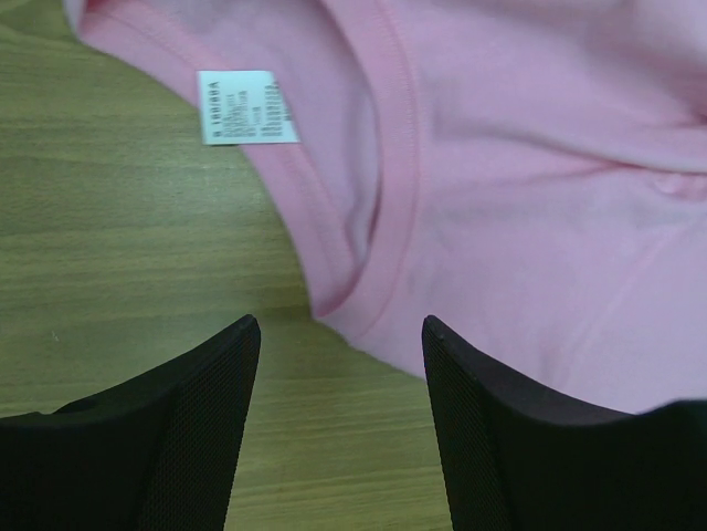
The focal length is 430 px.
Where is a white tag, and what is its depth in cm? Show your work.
Location: (244, 107)
Edges: (201, 108), (285, 106)
Size in the image = √((285 − 201)² + (108 − 106)²) = 84 px
Physical size ≈ 3.7 cm
Depth = focal length × physical size / size in the image = 430 × 3.7 / 84 = 18.9 cm
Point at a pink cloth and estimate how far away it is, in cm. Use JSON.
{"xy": [497, 168], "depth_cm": 21.1}
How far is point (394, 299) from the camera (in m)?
0.214
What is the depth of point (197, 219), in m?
0.200
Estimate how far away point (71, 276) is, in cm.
19.7
